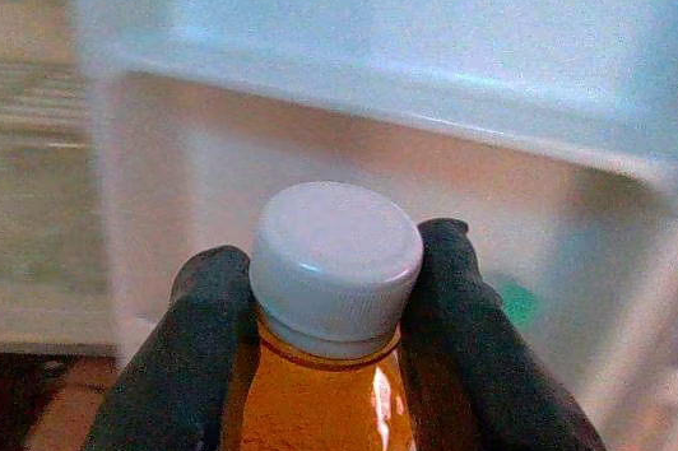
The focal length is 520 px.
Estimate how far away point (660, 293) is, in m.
0.237
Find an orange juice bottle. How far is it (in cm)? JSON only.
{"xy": [321, 431], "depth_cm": 9.6}
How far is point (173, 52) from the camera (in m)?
0.301
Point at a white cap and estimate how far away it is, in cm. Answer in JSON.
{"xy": [335, 256], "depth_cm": 7.8}
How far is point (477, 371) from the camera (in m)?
0.064
